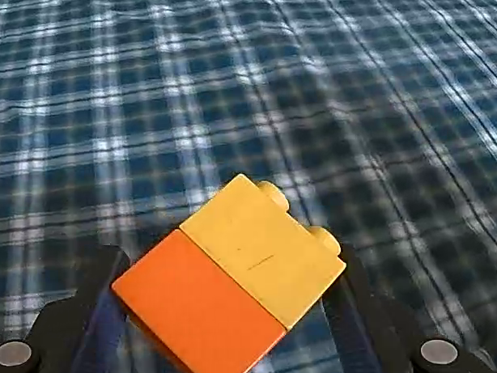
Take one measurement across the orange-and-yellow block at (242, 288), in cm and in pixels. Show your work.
Physical span: about 3.1 cm
Edge pixels: (180, 225), (285, 332)
Span in the image = sqrt((285 - 180)^2 + (332 - 225)^2) = 150 px
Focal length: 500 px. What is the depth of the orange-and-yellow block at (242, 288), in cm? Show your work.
Distance = focal length * physical span / span in the image = 500 * 3.1 / 150 = 10.3 cm
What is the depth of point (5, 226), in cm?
19.5
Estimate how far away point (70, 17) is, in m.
0.316
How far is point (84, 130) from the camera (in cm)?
23.7
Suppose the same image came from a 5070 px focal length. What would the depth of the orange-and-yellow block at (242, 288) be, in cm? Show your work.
Distance = focal length * physical span / span in the image = 5070 * 3.1 / 150 = 104.8 cm
